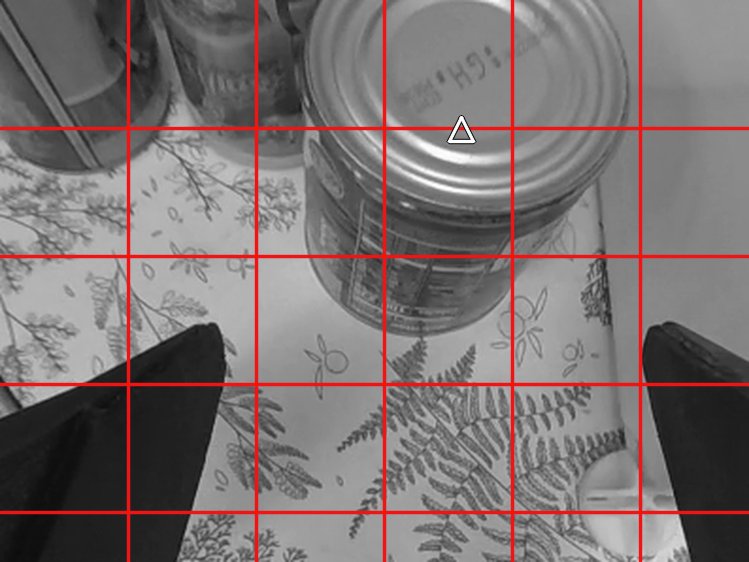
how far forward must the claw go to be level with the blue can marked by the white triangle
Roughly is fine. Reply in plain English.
Close to 2 in.
